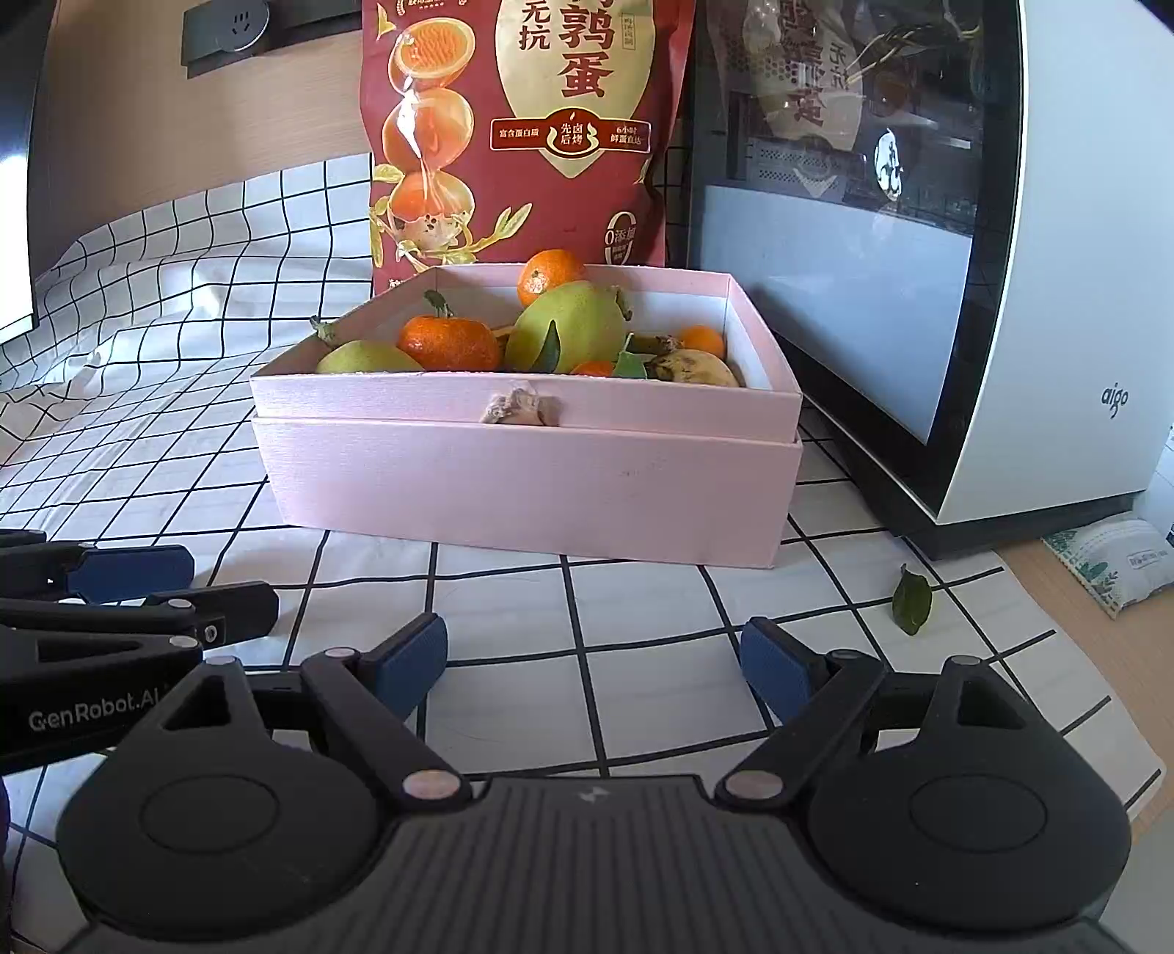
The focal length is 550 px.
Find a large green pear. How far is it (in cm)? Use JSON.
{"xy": [568, 330], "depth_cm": 25.5}
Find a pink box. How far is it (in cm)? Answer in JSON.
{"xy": [527, 478], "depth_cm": 18.2}
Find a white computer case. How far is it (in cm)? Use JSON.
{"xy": [1027, 293], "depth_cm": 12.5}
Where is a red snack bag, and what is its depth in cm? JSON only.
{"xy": [527, 132], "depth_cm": 32.8}
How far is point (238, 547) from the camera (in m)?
0.20
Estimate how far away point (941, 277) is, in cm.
15.6
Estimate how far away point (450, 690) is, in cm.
15.3
